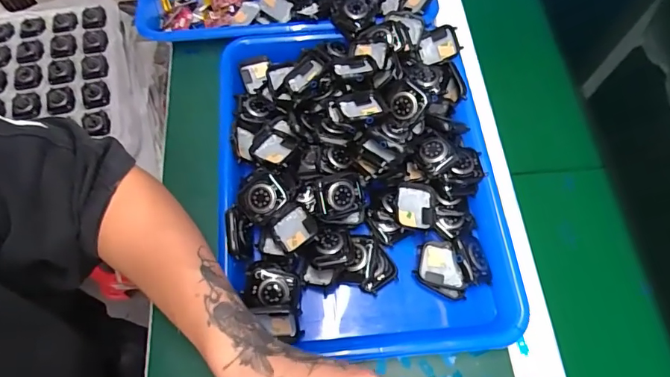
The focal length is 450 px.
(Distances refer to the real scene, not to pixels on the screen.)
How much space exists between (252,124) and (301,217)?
112mm

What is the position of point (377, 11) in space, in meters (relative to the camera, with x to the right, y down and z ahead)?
(0.046, -0.194, 0.495)

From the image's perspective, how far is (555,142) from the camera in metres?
0.750

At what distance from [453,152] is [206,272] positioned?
0.232 m

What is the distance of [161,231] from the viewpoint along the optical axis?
33.1 centimetres

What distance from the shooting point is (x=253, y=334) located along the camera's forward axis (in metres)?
0.286

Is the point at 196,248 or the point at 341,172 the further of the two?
the point at 341,172

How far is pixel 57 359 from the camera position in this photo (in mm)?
348

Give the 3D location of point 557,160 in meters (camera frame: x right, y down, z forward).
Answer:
(0.371, -0.046, 0.755)

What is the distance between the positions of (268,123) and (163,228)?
15.5 centimetres

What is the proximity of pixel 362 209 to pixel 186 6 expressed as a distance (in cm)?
30.8

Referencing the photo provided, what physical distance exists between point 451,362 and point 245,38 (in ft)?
1.232

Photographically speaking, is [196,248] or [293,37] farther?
[293,37]

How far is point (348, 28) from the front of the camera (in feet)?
1.521

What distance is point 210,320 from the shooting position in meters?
0.284

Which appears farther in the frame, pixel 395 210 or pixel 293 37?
pixel 293 37

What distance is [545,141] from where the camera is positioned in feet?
2.496

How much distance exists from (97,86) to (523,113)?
682mm

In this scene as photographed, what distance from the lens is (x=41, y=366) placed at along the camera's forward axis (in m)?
0.328

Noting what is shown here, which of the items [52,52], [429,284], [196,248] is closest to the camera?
[196,248]

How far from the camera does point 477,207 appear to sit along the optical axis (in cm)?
40.8

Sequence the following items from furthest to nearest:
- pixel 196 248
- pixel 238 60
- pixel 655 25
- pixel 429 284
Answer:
pixel 655 25 → pixel 238 60 → pixel 429 284 → pixel 196 248

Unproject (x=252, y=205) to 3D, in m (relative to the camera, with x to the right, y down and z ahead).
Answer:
(-0.072, 0.015, 0.389)
